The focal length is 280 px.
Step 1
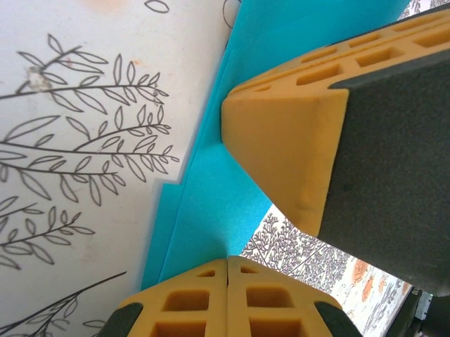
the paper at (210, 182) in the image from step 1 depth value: 0.086 m
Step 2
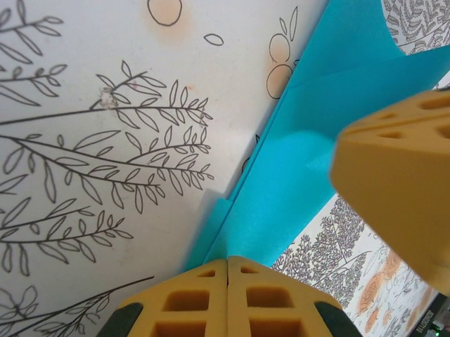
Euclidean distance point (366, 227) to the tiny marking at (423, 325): 0.297 m
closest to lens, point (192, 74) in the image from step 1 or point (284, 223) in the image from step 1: point (192, 74) in the image from step 1
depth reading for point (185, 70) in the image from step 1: 0.073 m
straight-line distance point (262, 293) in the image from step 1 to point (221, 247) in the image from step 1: 0.026 m
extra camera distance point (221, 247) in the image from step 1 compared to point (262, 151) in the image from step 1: 0.026 m
